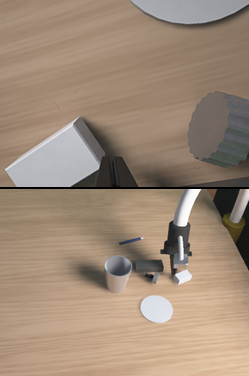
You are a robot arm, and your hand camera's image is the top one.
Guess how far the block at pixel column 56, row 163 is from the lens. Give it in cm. About 10.4 centimeters.
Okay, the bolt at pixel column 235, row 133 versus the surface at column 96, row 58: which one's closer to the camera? The bolt at pixel column 235, row 133, it seems.
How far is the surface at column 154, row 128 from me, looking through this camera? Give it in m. I'd estimate 0.131 meters.
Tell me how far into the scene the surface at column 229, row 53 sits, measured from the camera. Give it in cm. Close to 13.1 centimeters.
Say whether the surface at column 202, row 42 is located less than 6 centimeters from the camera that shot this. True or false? false
